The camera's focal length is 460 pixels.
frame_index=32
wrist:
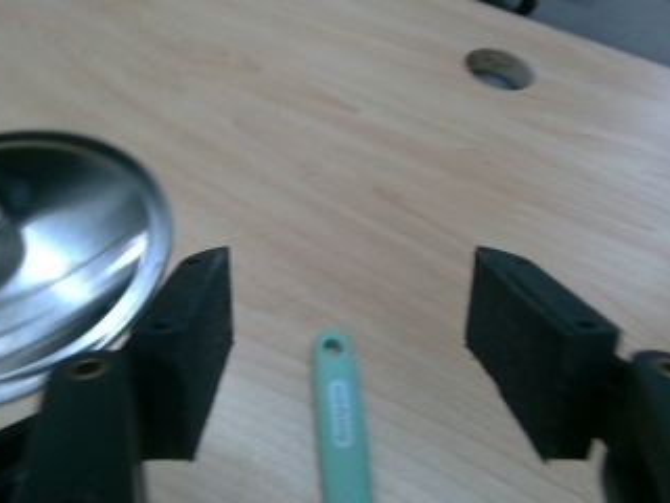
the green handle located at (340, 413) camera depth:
168 mm
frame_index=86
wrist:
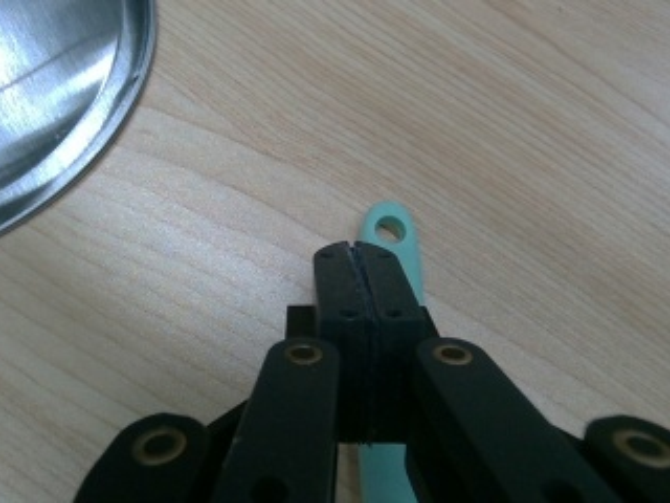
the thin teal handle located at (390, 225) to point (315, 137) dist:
34 mm
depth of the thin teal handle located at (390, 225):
128 mm
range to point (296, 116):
134 mm
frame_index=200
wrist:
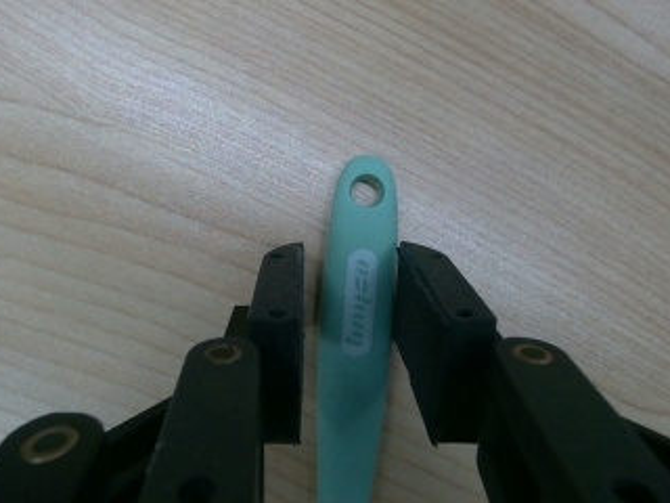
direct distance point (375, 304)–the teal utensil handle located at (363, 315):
3 mm
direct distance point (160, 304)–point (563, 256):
103 mm
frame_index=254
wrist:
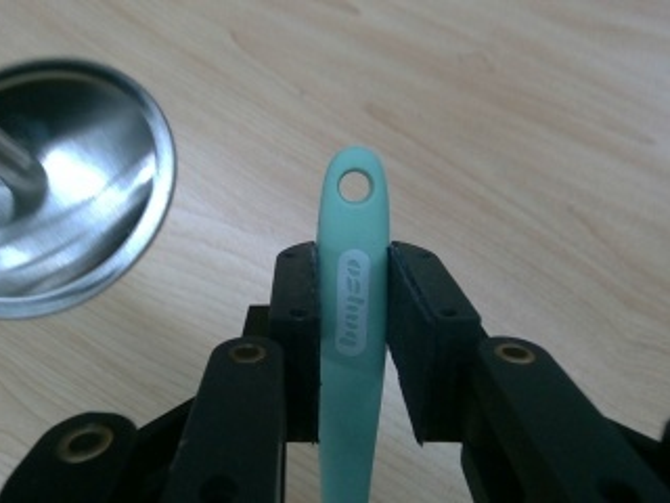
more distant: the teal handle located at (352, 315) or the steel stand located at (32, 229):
the steel stand
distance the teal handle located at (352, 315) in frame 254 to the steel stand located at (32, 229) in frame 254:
199 mm
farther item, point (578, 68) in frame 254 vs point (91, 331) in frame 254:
point (578, 68) in frame 254
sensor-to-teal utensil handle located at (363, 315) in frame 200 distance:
91 mm
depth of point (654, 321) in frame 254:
222 mm
